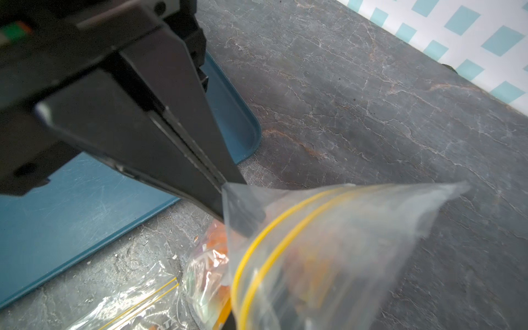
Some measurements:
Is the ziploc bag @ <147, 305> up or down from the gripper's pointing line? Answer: Down.
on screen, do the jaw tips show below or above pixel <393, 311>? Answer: Above.
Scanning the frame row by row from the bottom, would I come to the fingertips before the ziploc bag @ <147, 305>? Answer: No.
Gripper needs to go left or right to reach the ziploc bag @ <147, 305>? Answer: Left.
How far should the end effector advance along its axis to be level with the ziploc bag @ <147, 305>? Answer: About 0.033 meters.
